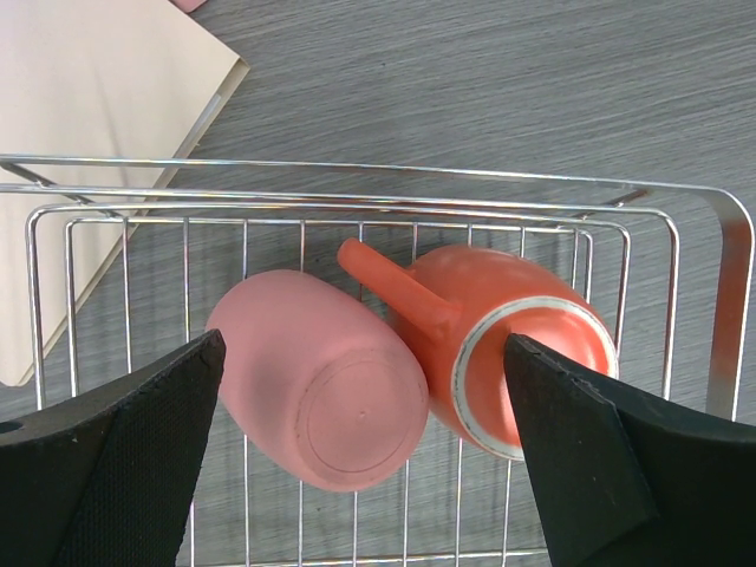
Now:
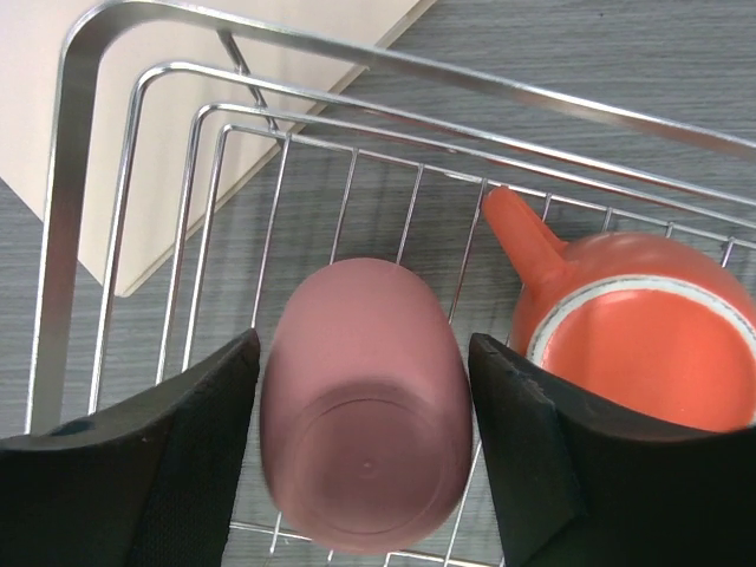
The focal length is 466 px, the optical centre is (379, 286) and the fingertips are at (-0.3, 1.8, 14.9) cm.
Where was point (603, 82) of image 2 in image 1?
[398, 117]
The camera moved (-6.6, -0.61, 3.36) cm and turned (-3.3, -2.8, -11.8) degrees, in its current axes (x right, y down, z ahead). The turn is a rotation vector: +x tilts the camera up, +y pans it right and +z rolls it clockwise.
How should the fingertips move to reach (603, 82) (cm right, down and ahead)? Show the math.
In image 1: (398, 117)
Lens distortion: small
With the camera's turn undone = (398, 117) rotated by (3.3, 2.8, 11.8) degrees = (459, 95)
Parallax in x = 459 - 603 = -144 px
Pixels from centre = 459 - 379 = 80 px
Depth = (focal length * move right - pixels from centre * move ahead) / parallax = (466 * (-6.6) - 80 * 3.36) / (-144) = (-3075.6 - 268.8) / (-144) = -3344.4 / (-144) = 23.2 cm
Right of the camera ~ 11.4 cm
Down from the camera ~ -10.3 cm
Offset = (right, down, depth) - fingertips = (11.4, -10.3, 23.2) - (-0.3, 1.8, 14.9) = (11.7, -12.1, 8.3) cm
Would the fingertips close on that exact spot? no
